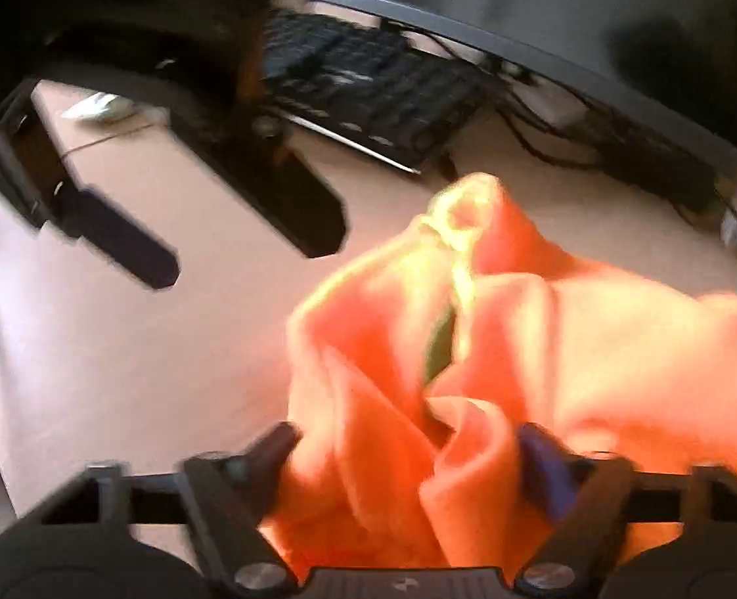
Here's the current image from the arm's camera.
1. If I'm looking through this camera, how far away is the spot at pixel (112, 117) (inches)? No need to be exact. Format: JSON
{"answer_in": 14}
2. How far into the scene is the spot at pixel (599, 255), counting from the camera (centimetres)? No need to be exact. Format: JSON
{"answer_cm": 30}
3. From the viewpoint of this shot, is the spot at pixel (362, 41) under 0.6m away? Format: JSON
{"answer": true}
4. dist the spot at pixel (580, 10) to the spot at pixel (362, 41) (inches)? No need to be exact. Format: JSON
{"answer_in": 8}
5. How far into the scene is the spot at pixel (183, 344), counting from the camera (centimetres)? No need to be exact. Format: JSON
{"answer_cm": 21}
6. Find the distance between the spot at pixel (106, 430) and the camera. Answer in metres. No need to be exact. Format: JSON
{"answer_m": 0.17}
